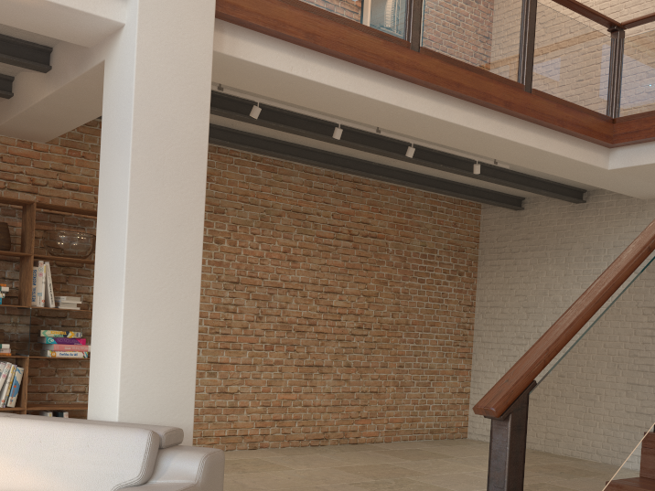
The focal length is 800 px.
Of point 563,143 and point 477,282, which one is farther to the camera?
point 477,282

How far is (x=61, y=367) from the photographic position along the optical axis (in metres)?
7.10

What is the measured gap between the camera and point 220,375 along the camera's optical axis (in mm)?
7994

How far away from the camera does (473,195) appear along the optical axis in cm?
928

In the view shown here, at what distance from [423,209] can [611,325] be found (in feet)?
22.2

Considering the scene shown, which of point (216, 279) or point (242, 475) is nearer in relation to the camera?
point (242, 475)

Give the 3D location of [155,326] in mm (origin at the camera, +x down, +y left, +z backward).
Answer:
(449, 939, -4402)

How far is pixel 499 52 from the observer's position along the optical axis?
6.33 metres

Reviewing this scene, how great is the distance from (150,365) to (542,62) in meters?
4.11

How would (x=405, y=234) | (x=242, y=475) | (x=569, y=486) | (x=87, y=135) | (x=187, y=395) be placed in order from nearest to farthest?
(x=569, y=486) < (x=187, y=395) < (x=242, y=475) < (x=87, y=135) < (x=405, y=234)

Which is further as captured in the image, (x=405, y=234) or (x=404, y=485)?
(x=405, y=234)

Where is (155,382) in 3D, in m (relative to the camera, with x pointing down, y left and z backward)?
(0.75, 0.94, -4.38)

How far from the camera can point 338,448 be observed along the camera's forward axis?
8552 millimetres

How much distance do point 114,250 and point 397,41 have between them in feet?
8.08

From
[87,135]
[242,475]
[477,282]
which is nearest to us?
[242,475]

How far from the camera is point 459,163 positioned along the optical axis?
790 centimetres

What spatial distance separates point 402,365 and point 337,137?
12.9 ft

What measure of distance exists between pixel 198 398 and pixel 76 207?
6.94 ft

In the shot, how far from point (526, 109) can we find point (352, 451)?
160 inches

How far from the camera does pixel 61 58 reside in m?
5.47

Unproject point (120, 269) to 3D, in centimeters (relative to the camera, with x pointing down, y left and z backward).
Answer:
(14, 111, -438)

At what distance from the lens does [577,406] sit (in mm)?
2846

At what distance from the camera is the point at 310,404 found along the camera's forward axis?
861 cm
